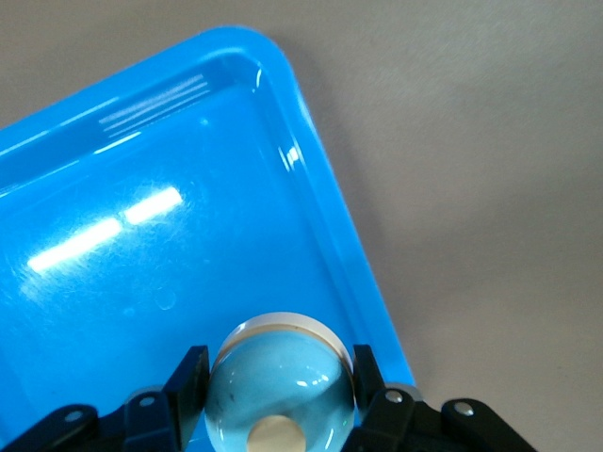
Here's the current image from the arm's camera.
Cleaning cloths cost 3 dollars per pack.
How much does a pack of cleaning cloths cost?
3 dollars
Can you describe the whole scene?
A shiny, bright blue tray with rounded corners rests on a plain greyish-beige surface. At the bottom, a glossy pale blue rounded object with a cream rim and a cream circle sits between two black gripper fingers. Bright light reflects off the tray.
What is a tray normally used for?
Holding or carrying things
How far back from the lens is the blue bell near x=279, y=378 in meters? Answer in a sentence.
The blue bell near x=279, y=378 sits about 0.13 m away.
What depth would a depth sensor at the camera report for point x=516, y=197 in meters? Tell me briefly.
Depth: 0.23 m.
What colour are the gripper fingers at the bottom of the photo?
Black
